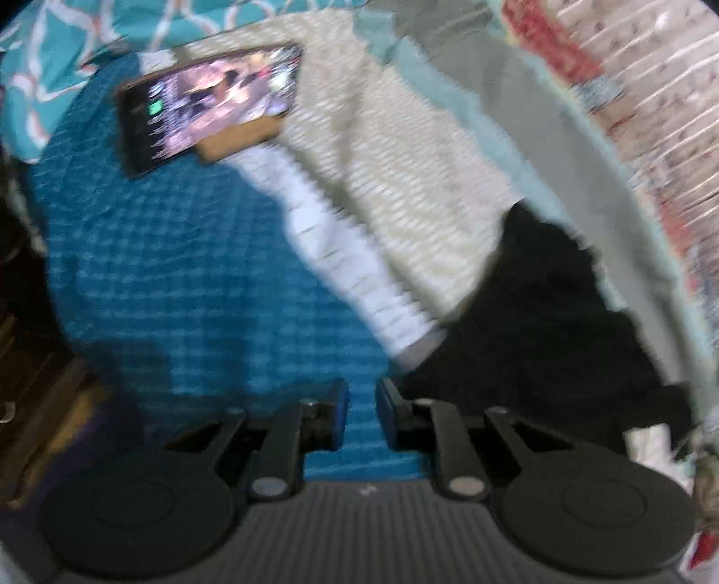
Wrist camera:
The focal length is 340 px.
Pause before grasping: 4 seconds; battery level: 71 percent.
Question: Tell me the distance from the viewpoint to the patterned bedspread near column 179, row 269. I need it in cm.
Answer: About 17.2 cm.

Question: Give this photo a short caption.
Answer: Gripper above layered textiles

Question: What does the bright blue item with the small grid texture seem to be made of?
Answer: Woven fabric

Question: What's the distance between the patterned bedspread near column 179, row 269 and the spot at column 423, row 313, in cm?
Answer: About 16.8 cm.

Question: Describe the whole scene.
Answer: A black two-fingered gripper is at the bottom of the view, facing a spread of overlapping fabrics in blue, cream, grey and pink. A phone with its screen on leans on a small brown piece near the top left. A dark, crumpled cloth lies to the right, and the picture is somewhat blurry.

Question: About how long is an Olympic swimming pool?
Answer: An Olympic swimming pool is 50 metres long.

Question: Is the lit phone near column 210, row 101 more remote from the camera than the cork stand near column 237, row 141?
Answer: No.

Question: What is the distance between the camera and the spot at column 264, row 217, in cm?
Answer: About 20.4 cm.

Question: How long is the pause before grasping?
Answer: The pause before grasping is 4 seconds.

